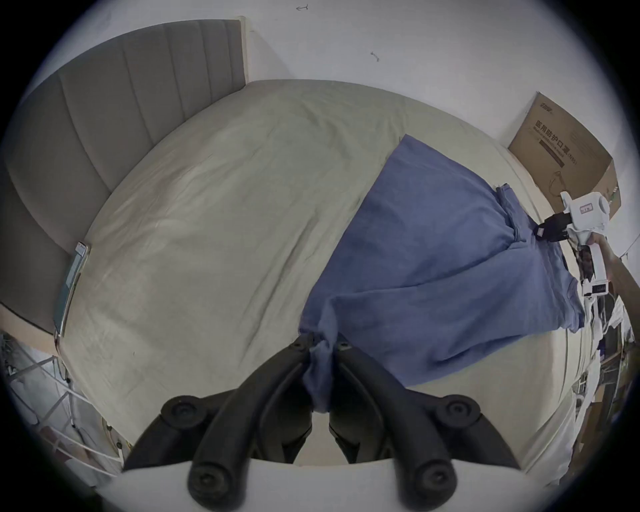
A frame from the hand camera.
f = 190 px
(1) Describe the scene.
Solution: A black gripper is pinching a piece of blue fabric laid out on a bed with a pale greenish sheet. Another gripper-like device holds the fabric's far side at the right. A grey padded panel stands at the left, and a cardboard box is by the white wall.
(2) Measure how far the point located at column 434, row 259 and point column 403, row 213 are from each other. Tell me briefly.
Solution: Roughly 65 mm in a straight line.
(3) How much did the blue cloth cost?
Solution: Can't tell from the photo
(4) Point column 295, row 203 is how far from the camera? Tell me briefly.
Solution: Roughly 204 mm from the viewpoint.
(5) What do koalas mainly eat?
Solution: Koalas mainly eat eucalyptus leaves.
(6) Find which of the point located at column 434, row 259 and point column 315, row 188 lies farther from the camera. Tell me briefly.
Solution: It would be point column 315, row 188.
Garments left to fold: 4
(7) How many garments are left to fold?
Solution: There are 4 garments left to fold.
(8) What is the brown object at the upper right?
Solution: A cardboard box
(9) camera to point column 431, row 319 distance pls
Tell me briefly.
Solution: It's roughly 153 mm from the lens.
